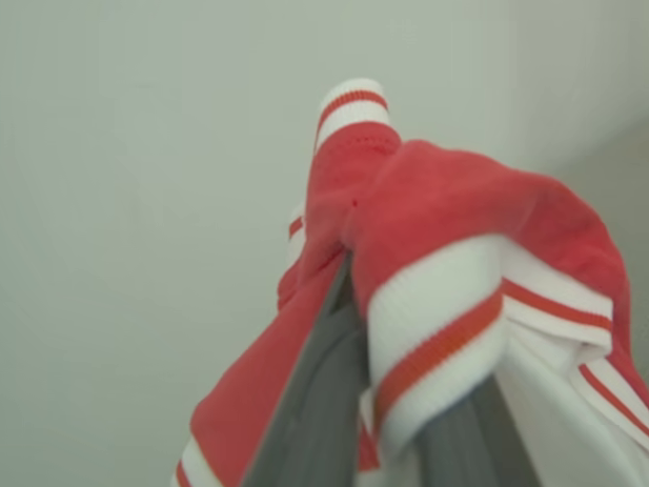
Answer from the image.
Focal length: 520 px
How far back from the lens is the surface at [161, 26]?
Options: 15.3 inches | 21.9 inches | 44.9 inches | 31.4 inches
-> 21.9 inches
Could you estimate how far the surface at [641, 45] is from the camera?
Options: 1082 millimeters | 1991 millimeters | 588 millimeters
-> 1082 millimeters
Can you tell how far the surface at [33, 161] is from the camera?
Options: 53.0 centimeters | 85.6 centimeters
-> 53.0 centimeters
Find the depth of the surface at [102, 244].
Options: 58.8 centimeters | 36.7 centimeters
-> 58.8 centimeters
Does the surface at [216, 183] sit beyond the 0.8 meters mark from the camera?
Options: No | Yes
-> No
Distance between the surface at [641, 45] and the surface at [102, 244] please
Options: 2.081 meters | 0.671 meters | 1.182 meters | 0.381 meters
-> 1.182 meters
